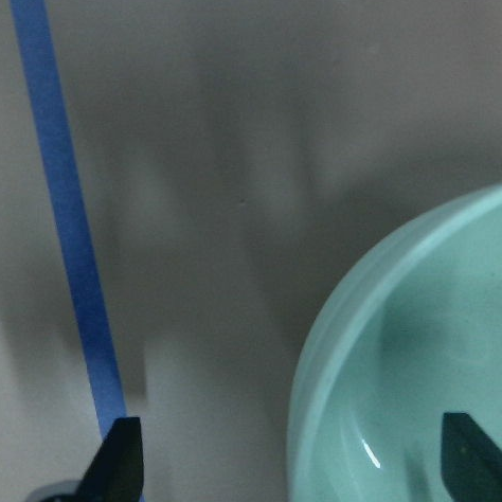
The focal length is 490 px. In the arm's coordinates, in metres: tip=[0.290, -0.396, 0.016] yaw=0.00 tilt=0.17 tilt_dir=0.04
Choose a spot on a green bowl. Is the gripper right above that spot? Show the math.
Green bowl: at (469, 334)
Spot straight below the gripper: (277, 404)
Gap right in the picture ≈ 0.070 m
Gap up in the picture ≈ 0.024 m
Picture right, in the arm's axes = (cos(yaw), sin(yaw)) = (cos(0.00), sin(0.00)) = (1.000, 0.000)
Picture up, in the arm's axes = (-sin(yaw), cos(yaw)) = (0.000, 1.000)
Move = gap right · picture right + gap up · picture up = 0.070 · (1.000, 0.000) + 0.024 · (0.000, 1.000) = (0.070, 0.024) m
New position = tip + move = (0.290, -0.396) + (0.070, 0.024) = (0.360, -0.372) m
Length of the move = √(0.070² + 0.024²) = 0.074 m
Lined up (within 0.02 m)? 0.074 ≥ 0.02, so no
